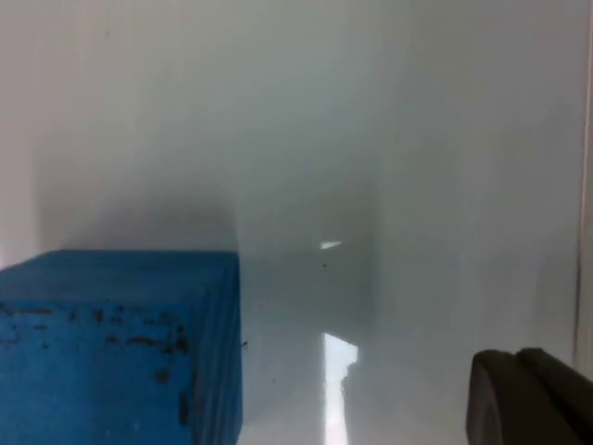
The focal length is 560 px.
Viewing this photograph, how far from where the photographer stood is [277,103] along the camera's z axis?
14.2cm

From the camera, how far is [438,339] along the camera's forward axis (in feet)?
0.483

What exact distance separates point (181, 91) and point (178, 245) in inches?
1.56

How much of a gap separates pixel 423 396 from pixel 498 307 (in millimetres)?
31

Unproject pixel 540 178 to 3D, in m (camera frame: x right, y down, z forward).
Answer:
(0.060, -0.015, 0.139)

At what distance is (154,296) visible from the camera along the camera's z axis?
0.106 m

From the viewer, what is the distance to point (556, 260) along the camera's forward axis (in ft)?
0.464

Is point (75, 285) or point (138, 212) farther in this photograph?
point (138, 212)

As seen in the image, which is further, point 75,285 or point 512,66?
point 512,66

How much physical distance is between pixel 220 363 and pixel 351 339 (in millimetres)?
40

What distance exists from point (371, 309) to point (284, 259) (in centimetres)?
2.6

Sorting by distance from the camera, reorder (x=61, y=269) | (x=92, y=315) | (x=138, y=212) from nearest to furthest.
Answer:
(x=92, y=315) → (x=61, y=269) → (x=138, y=212)

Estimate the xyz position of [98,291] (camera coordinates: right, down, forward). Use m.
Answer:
(-0.038, 0.010, 0.108)

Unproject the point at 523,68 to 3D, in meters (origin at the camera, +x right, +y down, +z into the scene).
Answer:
(0.054, -0.041, 0.135)

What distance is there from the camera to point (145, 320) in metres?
0.100

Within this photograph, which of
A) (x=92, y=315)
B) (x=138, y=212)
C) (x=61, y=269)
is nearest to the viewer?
(x=92, y=315)

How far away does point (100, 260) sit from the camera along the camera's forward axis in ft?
0.451

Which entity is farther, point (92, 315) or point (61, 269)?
point (61, 269)

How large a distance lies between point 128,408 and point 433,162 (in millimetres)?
90

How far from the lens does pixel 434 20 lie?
0.445 ft

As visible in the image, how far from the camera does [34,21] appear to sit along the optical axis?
0.145m

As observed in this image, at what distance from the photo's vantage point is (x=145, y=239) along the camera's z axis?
0.150m

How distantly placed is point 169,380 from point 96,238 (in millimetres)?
65
